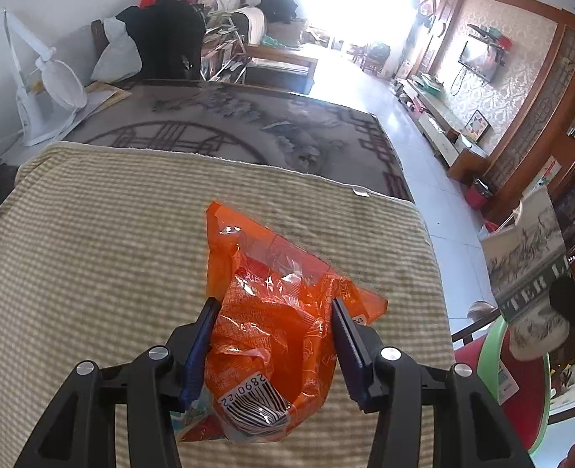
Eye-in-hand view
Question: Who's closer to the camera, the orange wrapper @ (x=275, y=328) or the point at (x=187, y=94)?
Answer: The orange wrapper @ (x=275, y=328) is nearer the lens.

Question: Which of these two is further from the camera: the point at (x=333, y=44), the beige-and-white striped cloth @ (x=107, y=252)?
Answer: Looks like the point at (x=333, y=44).

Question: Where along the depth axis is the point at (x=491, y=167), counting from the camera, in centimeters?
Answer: Estimated at 185.3 centimeters.

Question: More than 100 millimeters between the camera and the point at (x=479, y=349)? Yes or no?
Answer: yes

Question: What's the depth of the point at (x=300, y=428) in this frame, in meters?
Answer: Roughly 0.187 meters from the viewpoint.

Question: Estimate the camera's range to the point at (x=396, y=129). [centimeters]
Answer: That's 246.5 centimeters.

